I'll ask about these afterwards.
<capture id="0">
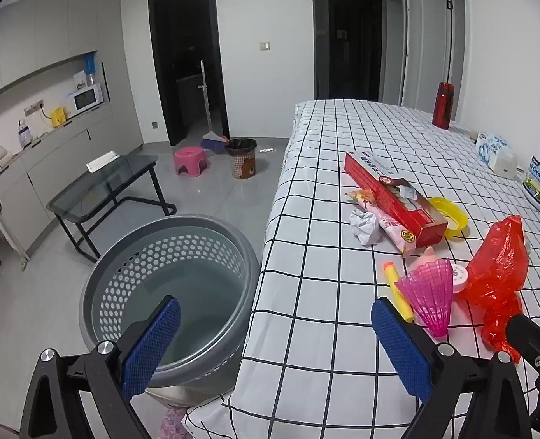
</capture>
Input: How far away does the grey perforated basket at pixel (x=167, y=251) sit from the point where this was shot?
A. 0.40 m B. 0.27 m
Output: A
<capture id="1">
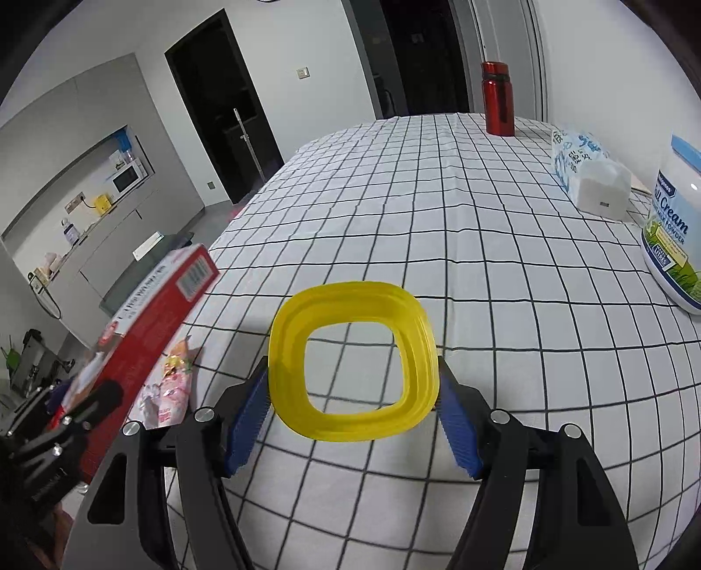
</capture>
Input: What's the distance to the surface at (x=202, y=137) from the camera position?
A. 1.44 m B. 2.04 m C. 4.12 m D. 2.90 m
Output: B
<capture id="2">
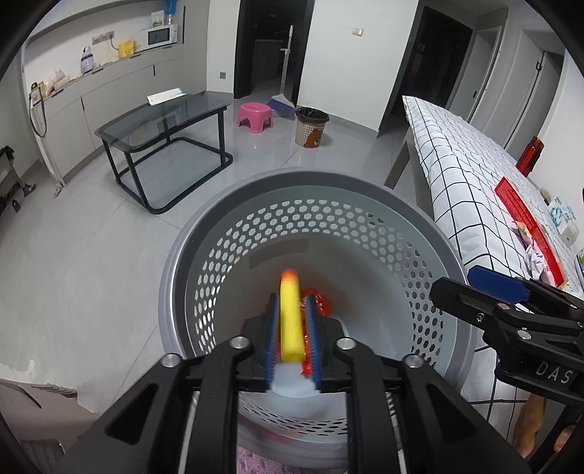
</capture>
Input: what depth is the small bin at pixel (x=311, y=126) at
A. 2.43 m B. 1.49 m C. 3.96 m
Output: B
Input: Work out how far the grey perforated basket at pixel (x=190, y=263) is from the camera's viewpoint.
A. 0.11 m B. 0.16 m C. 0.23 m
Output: B
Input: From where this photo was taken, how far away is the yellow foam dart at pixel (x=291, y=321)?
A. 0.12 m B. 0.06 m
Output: A
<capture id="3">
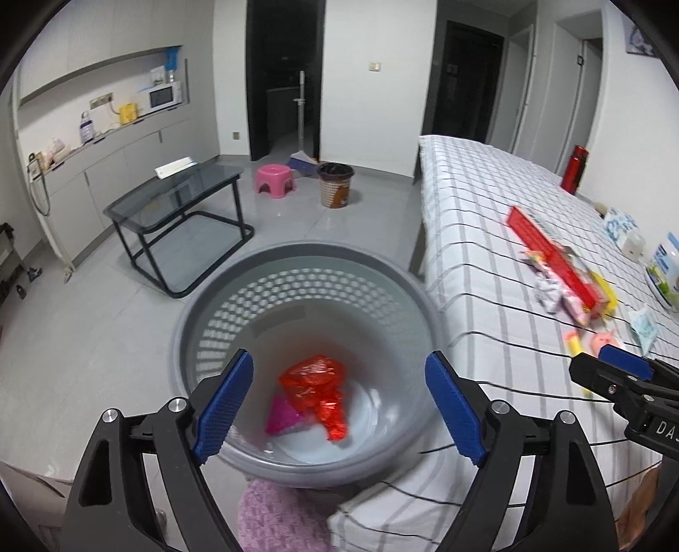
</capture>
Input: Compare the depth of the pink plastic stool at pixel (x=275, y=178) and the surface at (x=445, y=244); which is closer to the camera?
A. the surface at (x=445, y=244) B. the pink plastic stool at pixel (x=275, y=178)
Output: A
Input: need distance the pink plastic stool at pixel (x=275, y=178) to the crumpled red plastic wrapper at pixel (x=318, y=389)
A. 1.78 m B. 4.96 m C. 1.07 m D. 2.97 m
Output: A
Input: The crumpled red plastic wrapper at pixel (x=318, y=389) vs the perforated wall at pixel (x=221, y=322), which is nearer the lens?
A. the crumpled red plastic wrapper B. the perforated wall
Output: B
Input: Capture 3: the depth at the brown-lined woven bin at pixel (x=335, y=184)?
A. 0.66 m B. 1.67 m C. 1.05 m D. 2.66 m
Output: B
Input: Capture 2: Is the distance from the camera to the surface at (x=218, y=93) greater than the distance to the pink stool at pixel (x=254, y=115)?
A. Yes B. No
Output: A
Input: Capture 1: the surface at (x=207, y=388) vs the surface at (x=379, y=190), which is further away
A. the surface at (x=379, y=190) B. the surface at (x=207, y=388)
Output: A
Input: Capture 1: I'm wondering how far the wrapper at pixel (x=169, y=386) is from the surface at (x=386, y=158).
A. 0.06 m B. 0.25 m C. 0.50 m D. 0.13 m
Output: C
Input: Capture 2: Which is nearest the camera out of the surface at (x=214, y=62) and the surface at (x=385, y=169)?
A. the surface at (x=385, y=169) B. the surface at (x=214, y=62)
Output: A
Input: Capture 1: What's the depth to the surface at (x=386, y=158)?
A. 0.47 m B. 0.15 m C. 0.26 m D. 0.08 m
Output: A
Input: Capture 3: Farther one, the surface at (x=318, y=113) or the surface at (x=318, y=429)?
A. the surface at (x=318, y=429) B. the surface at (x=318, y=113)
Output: B
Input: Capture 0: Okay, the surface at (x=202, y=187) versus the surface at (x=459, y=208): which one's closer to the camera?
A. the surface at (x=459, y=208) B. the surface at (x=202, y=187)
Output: A
